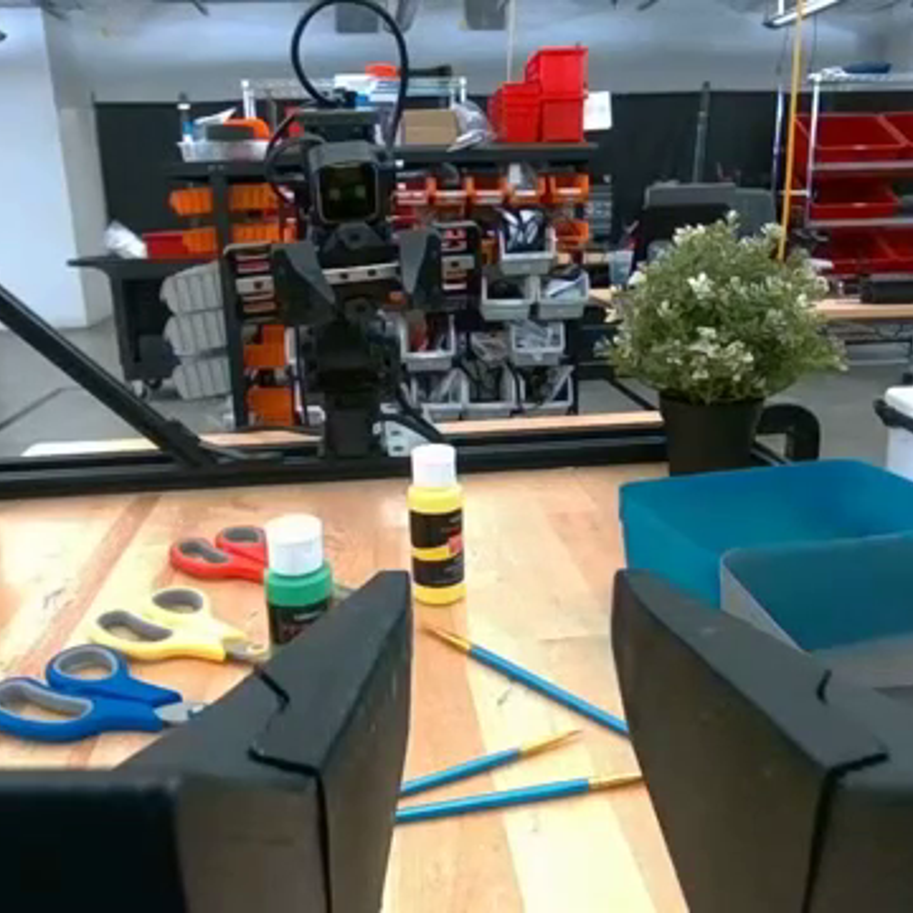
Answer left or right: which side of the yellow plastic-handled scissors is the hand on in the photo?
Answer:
right
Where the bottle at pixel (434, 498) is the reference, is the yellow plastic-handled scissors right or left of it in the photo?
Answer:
left
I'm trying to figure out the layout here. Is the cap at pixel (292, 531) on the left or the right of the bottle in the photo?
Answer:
left
